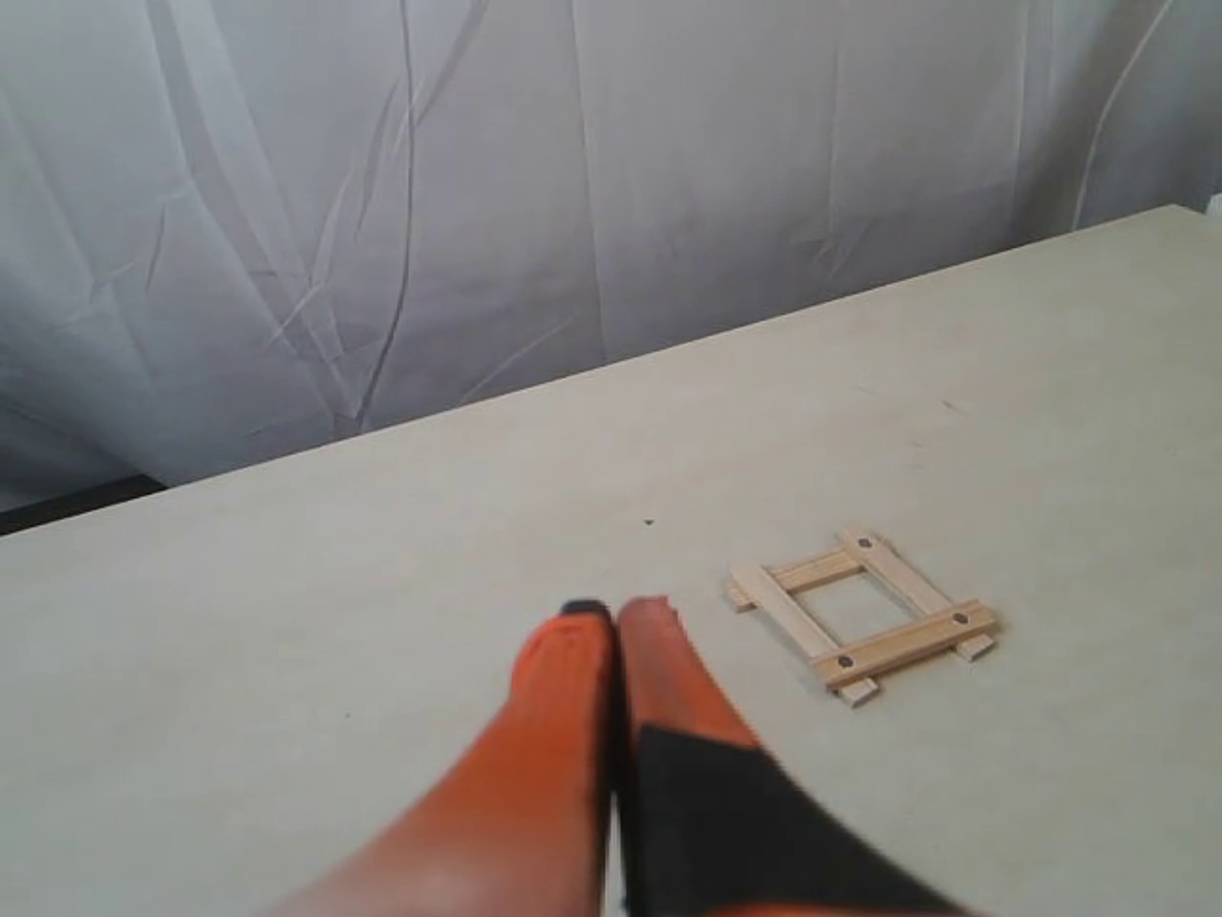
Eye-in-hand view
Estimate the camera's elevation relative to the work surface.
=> The camera is at 42.5 centimetres.
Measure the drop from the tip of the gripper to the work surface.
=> The tips are 33.0 centimetres up.
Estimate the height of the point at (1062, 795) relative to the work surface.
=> It's 0.0 centimetres up.
